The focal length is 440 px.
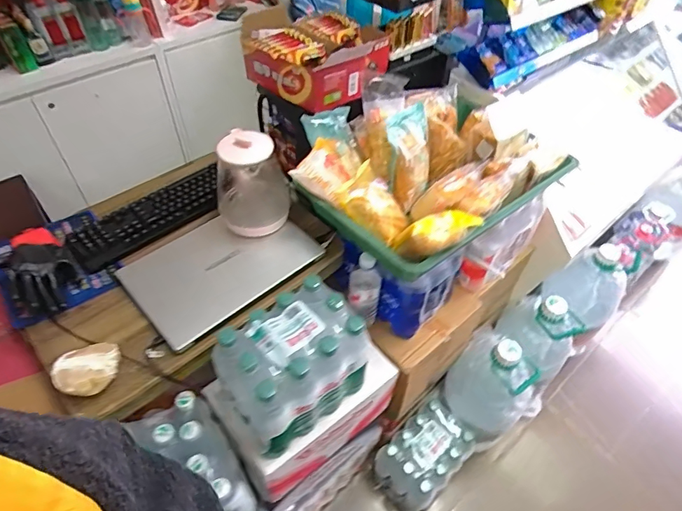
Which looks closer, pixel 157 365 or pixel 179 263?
pixel 157 365

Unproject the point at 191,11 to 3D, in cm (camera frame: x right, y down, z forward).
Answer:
(-58.7, -95.8, 174.2)

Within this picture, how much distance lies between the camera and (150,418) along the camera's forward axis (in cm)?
81.9

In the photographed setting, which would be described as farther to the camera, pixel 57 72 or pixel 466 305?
pixel 57 72

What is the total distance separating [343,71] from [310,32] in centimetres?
16.9

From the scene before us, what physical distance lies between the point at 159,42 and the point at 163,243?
1093 mm

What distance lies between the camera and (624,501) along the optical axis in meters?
1.310

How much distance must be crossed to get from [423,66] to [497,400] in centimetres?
85.4

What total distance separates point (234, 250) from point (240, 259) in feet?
0.083

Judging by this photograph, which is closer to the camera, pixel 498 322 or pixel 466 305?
pixel 466 305

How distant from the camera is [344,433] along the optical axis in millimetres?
931

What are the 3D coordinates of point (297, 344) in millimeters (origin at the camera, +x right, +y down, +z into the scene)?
(-70, 145, 719)

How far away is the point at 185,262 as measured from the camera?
2.877ft

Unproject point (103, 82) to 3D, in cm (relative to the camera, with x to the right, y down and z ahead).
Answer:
(-84.0, -61.4, 157.2)

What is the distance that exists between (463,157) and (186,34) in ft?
4.186

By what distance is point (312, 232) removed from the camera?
3.278ft

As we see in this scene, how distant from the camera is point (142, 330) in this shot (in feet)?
2.635

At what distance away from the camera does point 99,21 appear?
1610 mm

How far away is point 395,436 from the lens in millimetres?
1245

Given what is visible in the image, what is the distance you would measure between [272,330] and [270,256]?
0.708 ft

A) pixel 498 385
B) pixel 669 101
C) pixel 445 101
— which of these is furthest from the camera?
pixel 669 101

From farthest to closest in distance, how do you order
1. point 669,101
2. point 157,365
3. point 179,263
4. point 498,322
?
point 669,101
point 498,322
point 179,263
point 157,365

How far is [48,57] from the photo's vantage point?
5.081 feet
